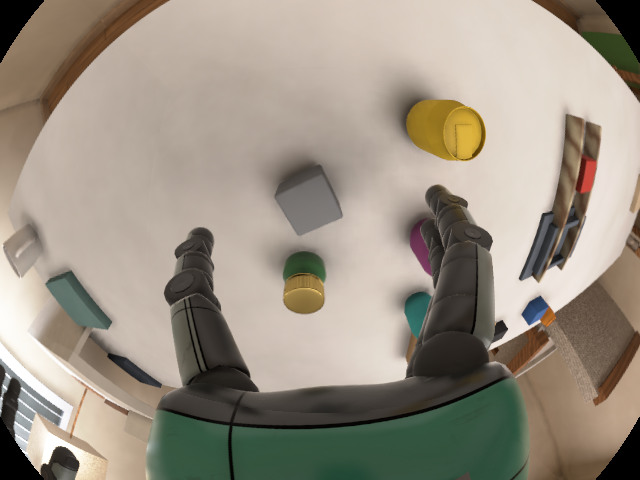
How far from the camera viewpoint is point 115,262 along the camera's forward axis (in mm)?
221

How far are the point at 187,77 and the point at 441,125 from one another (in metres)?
0.19

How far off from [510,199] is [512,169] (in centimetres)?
3.9

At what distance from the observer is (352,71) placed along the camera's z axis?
13.3cm

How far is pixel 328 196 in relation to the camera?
159 millimetres

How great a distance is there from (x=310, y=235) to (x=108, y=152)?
0.799ft

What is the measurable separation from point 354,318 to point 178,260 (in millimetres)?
245

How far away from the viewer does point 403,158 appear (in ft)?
0.57

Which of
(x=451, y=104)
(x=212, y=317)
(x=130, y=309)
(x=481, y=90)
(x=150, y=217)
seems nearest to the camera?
(x=212, y=317)

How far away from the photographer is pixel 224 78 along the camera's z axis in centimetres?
12.9

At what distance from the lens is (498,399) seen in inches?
0.79

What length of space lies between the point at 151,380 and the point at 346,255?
782 millimetres

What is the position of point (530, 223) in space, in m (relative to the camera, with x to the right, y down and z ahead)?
(0.304, -0.024, 0.214)

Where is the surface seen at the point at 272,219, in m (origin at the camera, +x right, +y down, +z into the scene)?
(-0.044, -0.019, 0.200)

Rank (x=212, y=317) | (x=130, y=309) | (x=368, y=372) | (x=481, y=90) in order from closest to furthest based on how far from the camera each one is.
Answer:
(x=212, y=317), (x=481, y=90), (x=130, y=309), (x=368, y=372)

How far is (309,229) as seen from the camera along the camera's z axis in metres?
0.17

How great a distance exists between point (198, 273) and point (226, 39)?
6.87 inches

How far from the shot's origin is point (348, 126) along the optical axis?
15.8cm

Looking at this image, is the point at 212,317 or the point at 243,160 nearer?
the point at 212,317

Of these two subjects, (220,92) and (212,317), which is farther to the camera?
(220,92)

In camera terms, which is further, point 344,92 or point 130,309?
point 130,309

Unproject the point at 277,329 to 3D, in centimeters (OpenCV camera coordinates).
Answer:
(-6.1, 12.8, 29.4)

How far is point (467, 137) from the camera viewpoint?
4.24 inches
